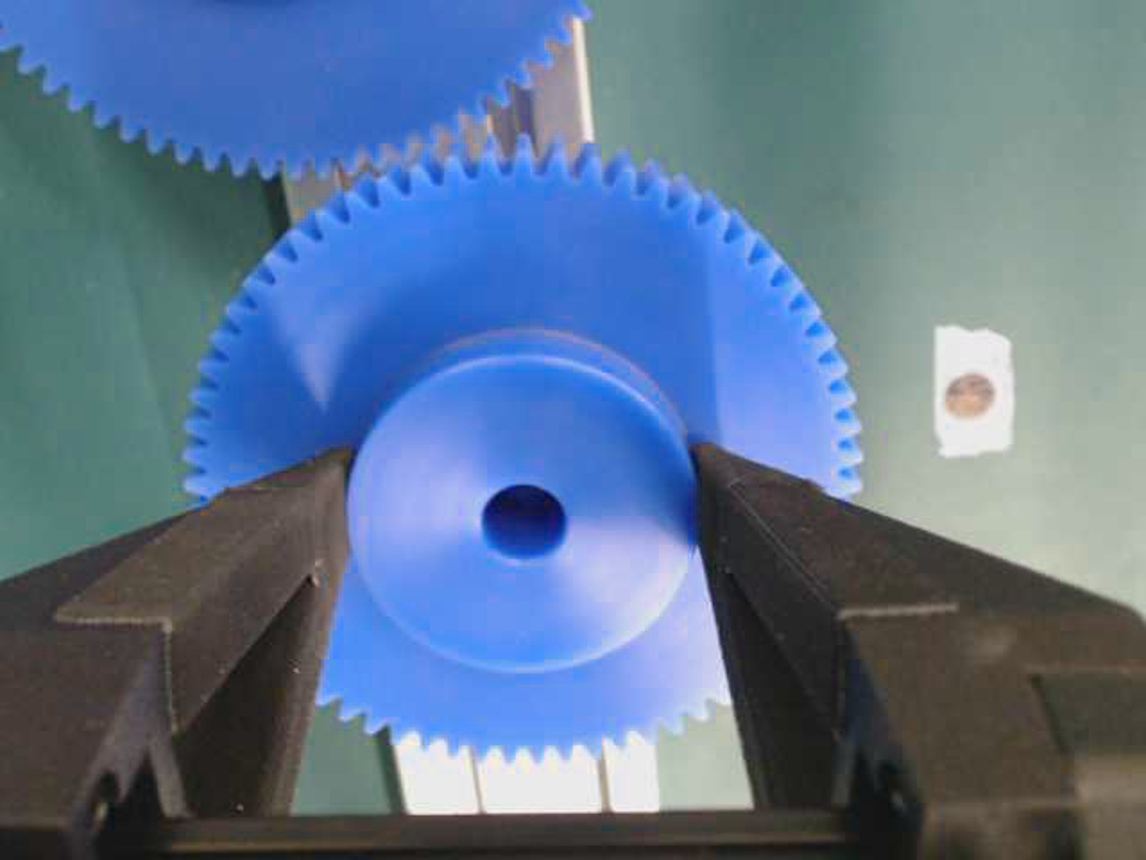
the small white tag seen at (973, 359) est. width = 1.9 centimetres
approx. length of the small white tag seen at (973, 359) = 3.1 centimetres
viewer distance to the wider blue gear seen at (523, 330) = 16.1 centimetres
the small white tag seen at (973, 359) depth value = 26.6 centimetres
